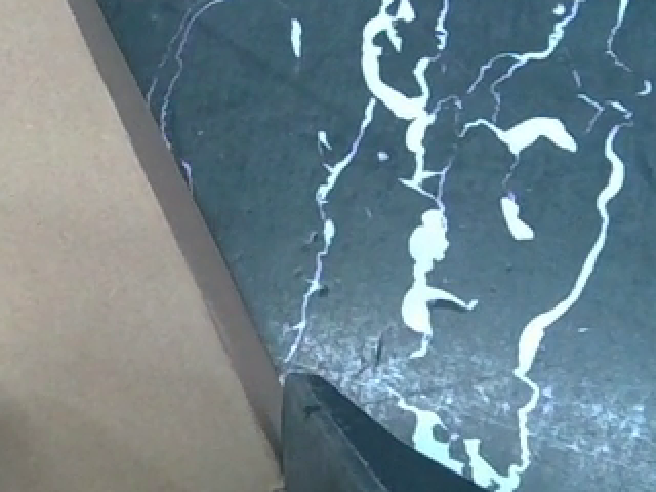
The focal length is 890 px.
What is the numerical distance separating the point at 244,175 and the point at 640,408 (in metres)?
0.10

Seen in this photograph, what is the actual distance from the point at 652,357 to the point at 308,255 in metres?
0.08

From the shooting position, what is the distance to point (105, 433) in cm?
14.9

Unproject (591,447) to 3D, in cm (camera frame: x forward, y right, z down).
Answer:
(20.1, 5.5, 4.4)

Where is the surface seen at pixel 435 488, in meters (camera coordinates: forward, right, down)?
(0.096, 0.011, 0.026)

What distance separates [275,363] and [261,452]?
0.06m

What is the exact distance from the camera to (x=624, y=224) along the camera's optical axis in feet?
0.69

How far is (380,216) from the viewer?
0.22 meters

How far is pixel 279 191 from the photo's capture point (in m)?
0.22

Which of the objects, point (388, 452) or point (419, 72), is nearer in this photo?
point (388, 452)

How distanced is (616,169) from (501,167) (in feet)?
0.08

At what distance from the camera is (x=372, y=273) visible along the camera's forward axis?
0.699 feet

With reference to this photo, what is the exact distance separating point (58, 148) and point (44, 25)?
2.5 cm

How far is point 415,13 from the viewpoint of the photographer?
22.7 cm

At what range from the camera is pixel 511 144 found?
218mm

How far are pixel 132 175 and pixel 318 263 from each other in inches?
2.57

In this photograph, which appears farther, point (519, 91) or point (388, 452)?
point (519, 91)

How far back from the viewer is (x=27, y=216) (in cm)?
15.7

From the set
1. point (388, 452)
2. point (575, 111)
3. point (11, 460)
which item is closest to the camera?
point (388, 452)

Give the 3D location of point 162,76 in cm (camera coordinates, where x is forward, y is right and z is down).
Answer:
(22.8, -4.3, -4.4)

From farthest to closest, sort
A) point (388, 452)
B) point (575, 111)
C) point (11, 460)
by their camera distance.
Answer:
point (575, 111), point (11, 460), point (388, 452)

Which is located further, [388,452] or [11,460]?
[11,460]

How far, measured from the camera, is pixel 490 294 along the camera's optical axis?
0.21 m
